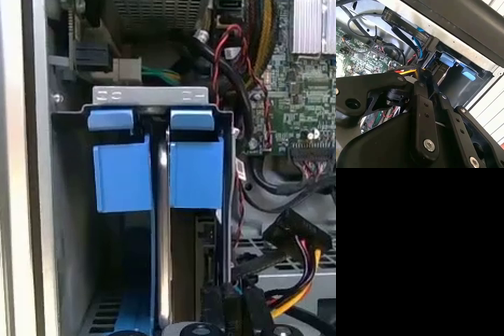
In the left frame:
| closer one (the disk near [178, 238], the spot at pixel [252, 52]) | disk near [178, 238] |
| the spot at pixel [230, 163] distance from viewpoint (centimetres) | 17.1 |
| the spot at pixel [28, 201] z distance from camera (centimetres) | 32.9 |
